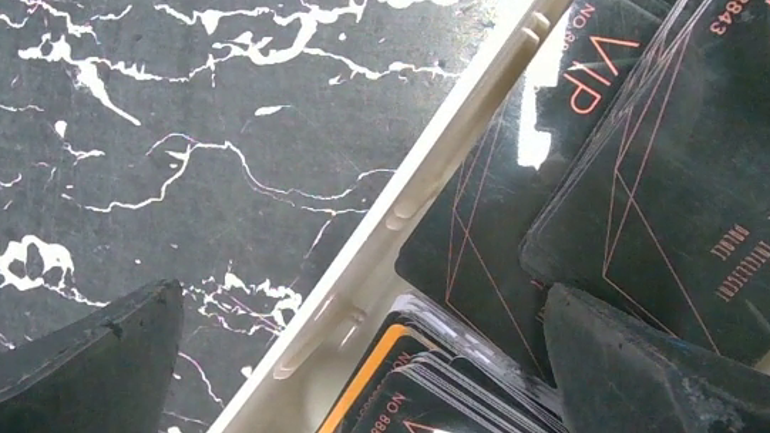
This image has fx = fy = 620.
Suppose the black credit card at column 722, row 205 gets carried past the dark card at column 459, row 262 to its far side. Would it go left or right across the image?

Left.

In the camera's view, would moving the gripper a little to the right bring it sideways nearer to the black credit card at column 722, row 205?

Yes.

